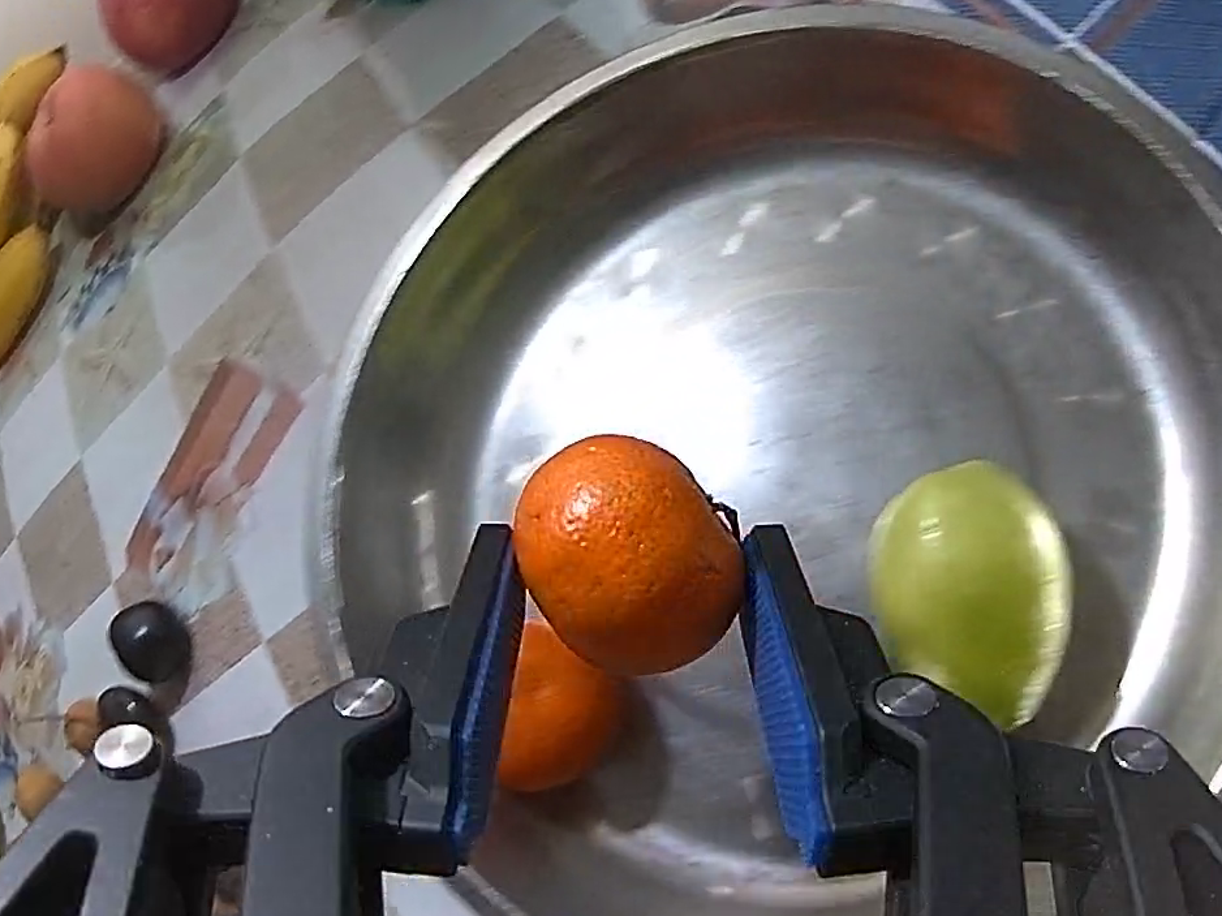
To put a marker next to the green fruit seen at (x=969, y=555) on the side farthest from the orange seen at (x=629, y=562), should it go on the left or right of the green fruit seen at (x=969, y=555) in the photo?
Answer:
Right
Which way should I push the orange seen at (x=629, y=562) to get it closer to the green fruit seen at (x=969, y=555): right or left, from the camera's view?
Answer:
Right
